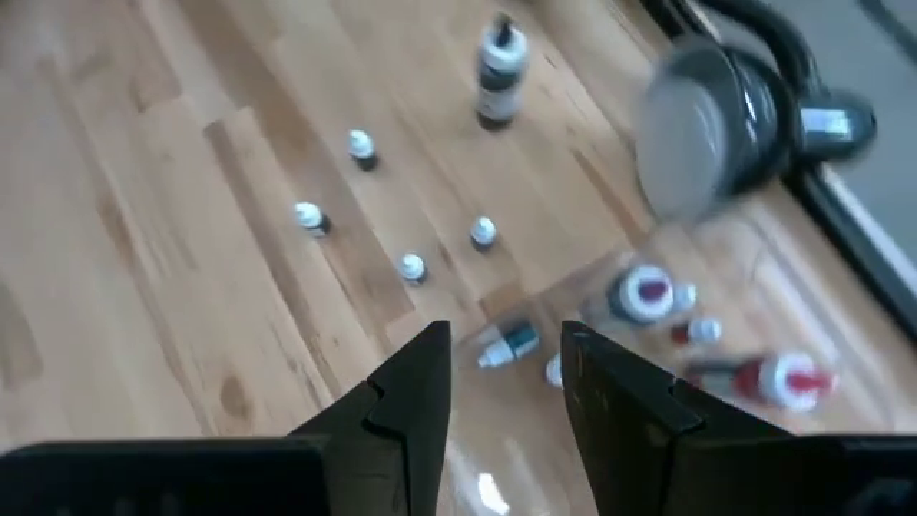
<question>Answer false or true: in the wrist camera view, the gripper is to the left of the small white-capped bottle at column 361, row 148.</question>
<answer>false</answer>
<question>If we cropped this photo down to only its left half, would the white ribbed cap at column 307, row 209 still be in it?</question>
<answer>yes</answer>
